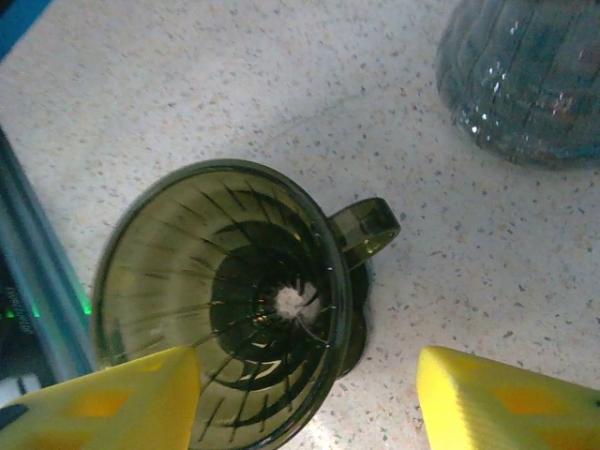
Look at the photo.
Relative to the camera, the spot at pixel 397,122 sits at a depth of 203 millimeters.
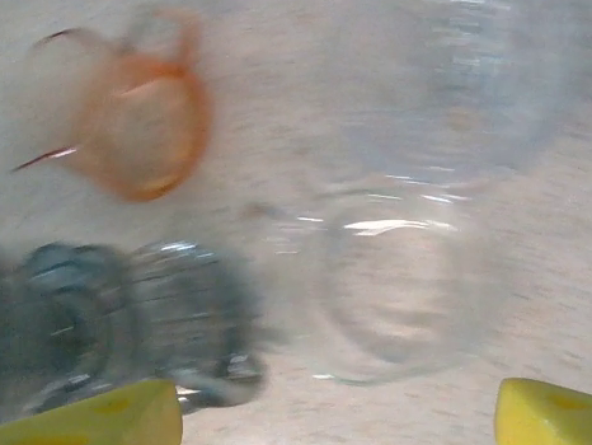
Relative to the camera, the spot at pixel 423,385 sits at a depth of 272 millimeters.
